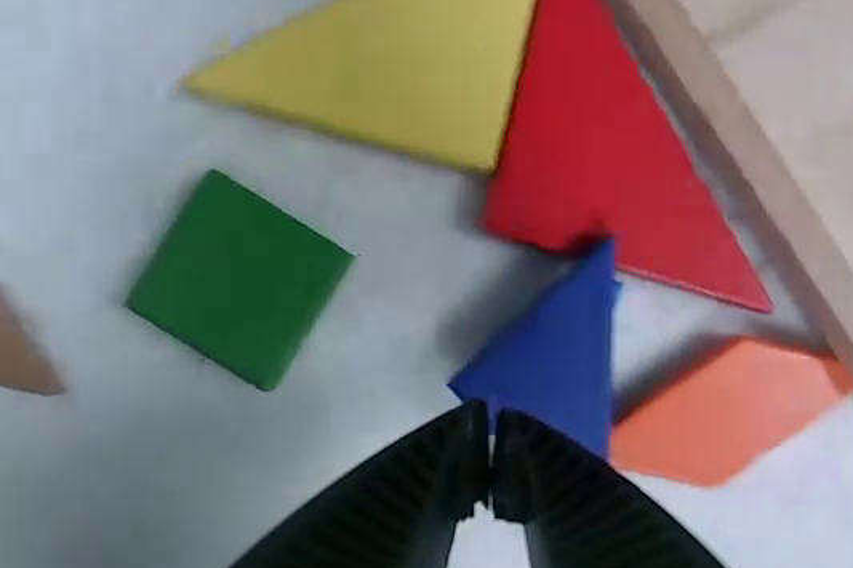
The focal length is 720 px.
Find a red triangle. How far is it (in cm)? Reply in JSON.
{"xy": [600, 181], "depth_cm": 16.3}
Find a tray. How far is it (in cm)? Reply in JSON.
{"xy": [756, 164], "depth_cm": 16.8}
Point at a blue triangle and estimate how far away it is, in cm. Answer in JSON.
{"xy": [552, 352], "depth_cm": 15.3}
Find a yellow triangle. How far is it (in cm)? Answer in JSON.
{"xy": [408, 44], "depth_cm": 15.8}
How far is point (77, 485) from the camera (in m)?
0.159
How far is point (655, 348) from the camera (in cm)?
17.0
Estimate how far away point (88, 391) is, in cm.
15.8
